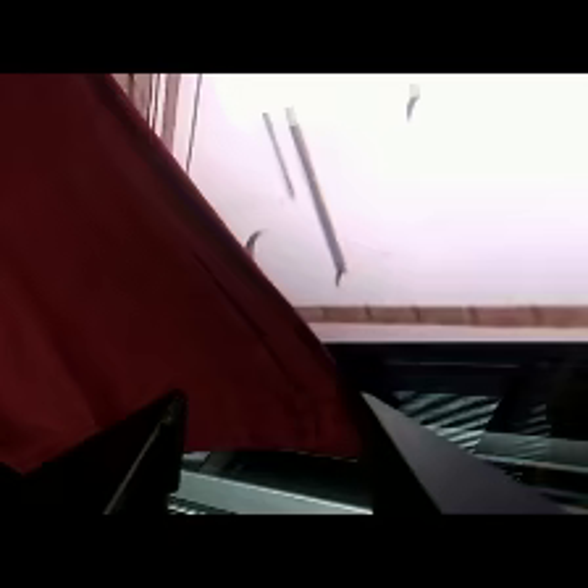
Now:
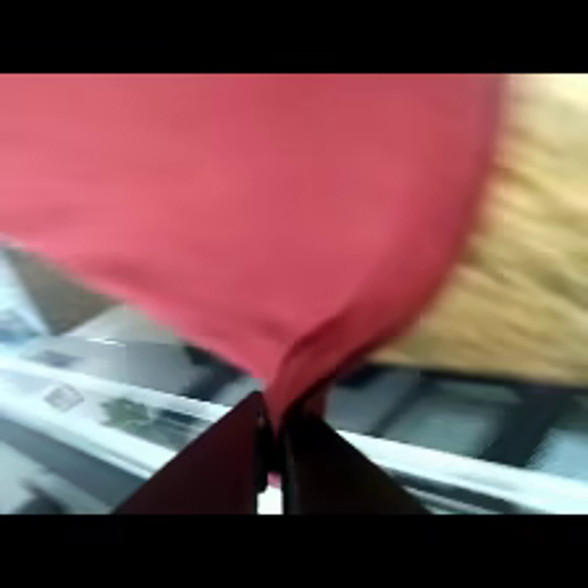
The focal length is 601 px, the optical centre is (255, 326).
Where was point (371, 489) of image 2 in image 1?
on the gripper
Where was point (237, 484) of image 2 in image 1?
on the gripper
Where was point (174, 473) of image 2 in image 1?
on the gripper
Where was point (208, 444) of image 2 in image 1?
on the gripper
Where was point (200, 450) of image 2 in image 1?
on the gripper
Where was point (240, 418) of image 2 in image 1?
on the gripper
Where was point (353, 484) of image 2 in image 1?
on the gripper
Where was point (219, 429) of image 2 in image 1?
on the gripper
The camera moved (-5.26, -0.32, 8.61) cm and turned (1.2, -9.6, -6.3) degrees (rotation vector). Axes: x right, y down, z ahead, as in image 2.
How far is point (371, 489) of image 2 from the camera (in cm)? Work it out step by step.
In image 1: it moves with the camera, so can't triangulate
Depth by eye ~ 10.7 cm
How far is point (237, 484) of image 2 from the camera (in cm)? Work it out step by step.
In image 1: it moves with the camera, so can't triangulate
Depth by eye ~ 11.3 cm
